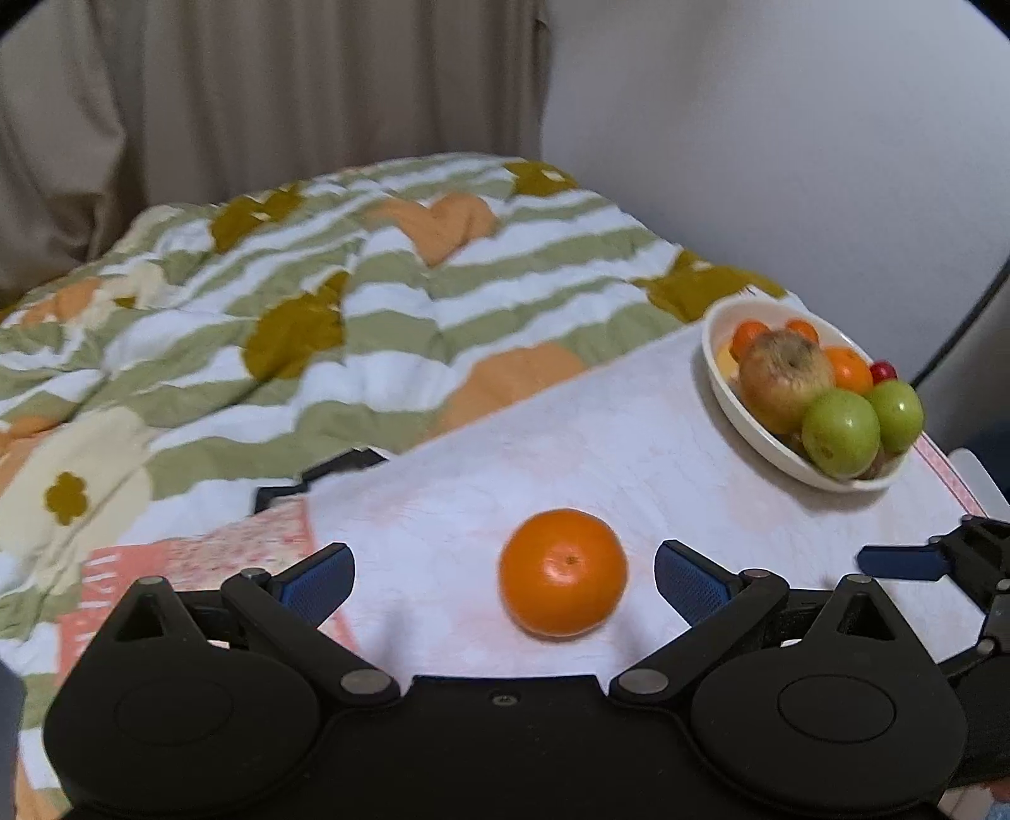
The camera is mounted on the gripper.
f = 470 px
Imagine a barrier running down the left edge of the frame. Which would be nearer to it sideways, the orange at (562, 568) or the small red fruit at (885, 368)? the orange
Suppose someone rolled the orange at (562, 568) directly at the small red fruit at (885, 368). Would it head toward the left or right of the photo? right
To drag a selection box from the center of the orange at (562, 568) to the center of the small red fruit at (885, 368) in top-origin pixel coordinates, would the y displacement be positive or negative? negative
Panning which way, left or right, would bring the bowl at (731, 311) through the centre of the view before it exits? right
